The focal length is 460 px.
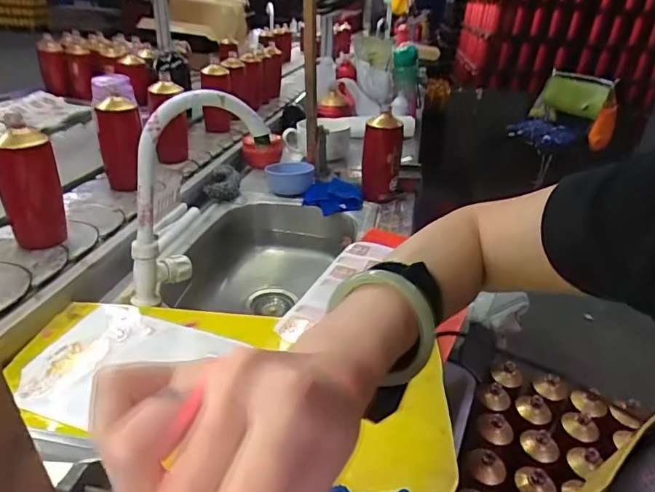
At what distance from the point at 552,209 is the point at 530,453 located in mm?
879

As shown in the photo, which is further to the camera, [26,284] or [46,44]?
[46,44]

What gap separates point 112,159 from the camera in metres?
0.932

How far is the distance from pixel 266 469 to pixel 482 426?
3.256ft

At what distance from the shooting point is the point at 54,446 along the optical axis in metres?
0.430

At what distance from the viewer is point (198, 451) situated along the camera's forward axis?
0.489 feet

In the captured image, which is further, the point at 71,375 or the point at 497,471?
the point at 497,471

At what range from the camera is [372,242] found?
2.721ft

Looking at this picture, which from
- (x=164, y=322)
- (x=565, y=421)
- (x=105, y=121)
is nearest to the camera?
(x=164, y=322)

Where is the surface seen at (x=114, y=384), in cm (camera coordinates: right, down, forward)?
(-7.8, 5.1, 16.9)

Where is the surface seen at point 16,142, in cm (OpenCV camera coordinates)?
(-45.4, -15.1, 67.3)

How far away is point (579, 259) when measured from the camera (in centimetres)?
28.6

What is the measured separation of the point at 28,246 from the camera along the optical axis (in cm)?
77.3

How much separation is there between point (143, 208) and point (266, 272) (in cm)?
38.8

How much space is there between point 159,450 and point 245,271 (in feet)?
2.638

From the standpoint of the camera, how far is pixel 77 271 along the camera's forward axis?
0.681 m

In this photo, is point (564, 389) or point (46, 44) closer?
point (564, 389)

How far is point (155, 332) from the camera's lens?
597 millimetres

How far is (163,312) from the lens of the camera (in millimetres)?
632

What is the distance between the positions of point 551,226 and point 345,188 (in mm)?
767

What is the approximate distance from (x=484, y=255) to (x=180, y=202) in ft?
2.324

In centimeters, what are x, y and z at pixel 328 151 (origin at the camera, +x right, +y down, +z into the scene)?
(0.3, -24.8, 121.7)

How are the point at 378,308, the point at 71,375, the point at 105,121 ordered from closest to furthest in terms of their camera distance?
the point at 378,308, the point at 71,375, the point at 105,121
